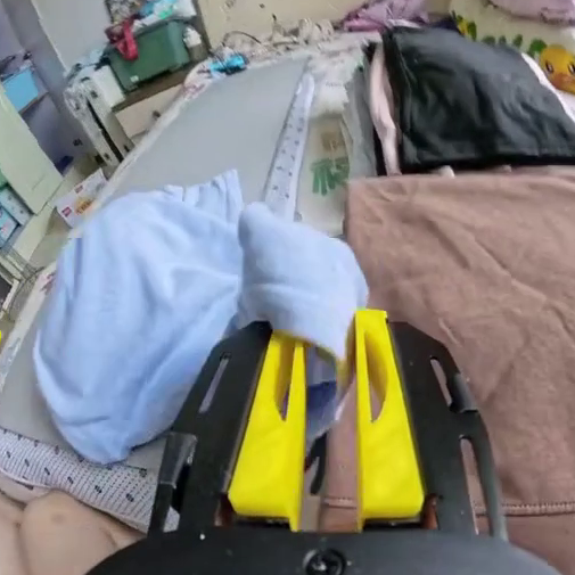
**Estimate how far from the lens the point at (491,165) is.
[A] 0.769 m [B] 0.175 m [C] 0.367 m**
[C]

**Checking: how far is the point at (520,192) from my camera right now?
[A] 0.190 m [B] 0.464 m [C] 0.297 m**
[C]

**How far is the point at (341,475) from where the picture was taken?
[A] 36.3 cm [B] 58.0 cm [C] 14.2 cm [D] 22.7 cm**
[D]

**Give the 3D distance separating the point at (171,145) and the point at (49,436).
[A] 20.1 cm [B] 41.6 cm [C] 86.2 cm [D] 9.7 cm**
[C]

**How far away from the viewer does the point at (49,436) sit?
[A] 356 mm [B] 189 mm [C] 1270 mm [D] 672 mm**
[A]

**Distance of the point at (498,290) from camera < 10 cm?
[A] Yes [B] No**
[B]

